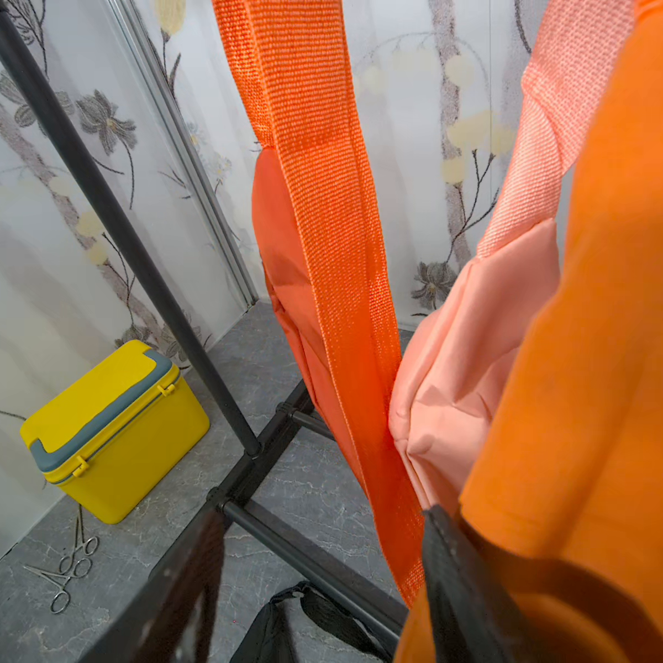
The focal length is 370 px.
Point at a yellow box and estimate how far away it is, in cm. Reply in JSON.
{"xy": [110, 436], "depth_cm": 54.0}
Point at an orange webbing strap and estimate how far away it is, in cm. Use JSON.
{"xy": [316, 120], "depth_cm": 13.9}
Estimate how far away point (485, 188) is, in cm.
54.1
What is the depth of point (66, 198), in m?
0.667
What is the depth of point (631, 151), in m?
0.069
